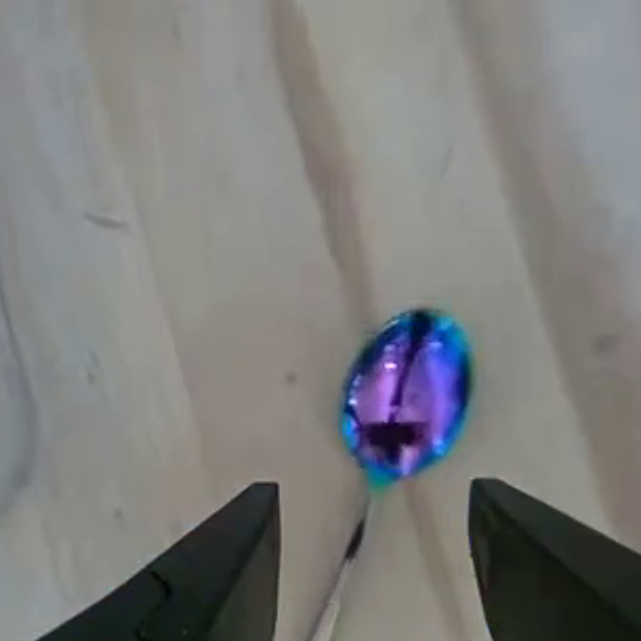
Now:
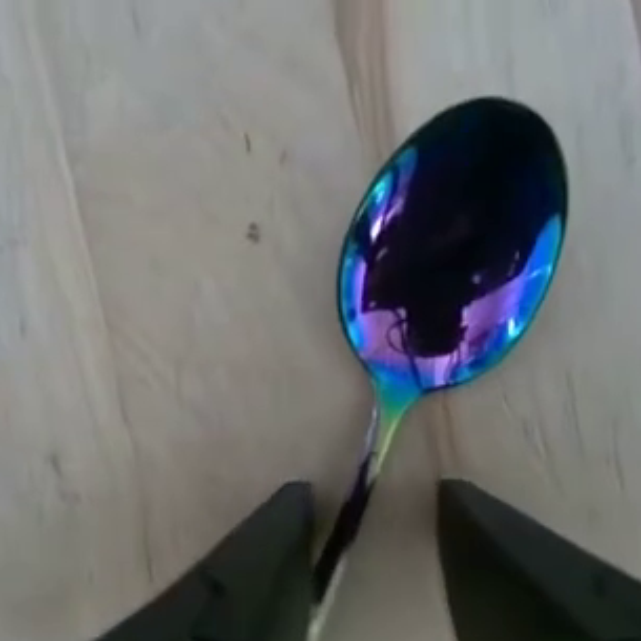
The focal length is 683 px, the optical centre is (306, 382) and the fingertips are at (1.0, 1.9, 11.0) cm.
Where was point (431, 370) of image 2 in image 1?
[403, 463]
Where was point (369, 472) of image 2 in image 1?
[365, 528]
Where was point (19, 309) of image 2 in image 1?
[149, 437]
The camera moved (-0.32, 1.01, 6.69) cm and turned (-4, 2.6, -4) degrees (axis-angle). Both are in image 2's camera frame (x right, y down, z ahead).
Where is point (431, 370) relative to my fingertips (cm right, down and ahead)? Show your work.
Match in image 1: (403, 463)
Lens distortion: small
Corrected for the turn = (403, 463) rotated by (4, -2.6, 4) degrees = (367, 420)
Parallax in x = 367 - 431 = -64 px
Pixels from centre = 367 - 306 = 61 px
Depth = (focal length · move right - pixels from centre · move ahead) / parallax = (683 · (-0.32) - 61 · 6.69) / (-64) = (-218.56 - 408.09) / (-64) = -626.65 / (-64) = 9.8 cm
Right of the camera = (x - centre x) · depth / focal length = (431 - 306) · 9.8 / 683 = 1.8 cm
Down from the camera = (y - centre y) · depth / focal length = (370 - 382) · 9.8 / 683 = -0.2 cm
Offset = (right, down, depth) - fingertips = (1.8, -0.2, 9.8) - (1.0, 1.9, 11.0) = (0.8, -2.1, -1.2) cm
If I closed now, would that point be between the fingertips? no
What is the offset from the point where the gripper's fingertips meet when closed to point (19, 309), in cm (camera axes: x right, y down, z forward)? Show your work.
Match in image 1: (149, 437)
Lens distortion: small
Corrected for the turn = (149, 437) rotated by (4, -2.6, 4) degrees = (115, 377)
Parallax in x = 115 - 19 = 96 px
Pixels from centre = 115 - 306 = -191 px
Depth = (focal length · move right - pixels from centre · move ahead) / parallax = (683 · (-0.32) - (-191) · 6.69) / 96 = (-218.56 - (-1277.79)) / 96 = 1059.23 / 96 = 11.0 cm
Right of the camera = (x - centre x) · depth / focal length = (19 - 306) · 11.0 / 683 = -4.6 cm
Down from the camera = (y - centre y) · depth / focal length = (309 - 382) · 11.0 / 683 = -1.2 cm
Offset = (right, down, depth) - fingertips = (-4.6, -1.2, 11.0) - (1.0, 1.9, 11.0) = (-5.6, -3.1, 0.0) cm
If I closed now, would that point be between the fingertips? no
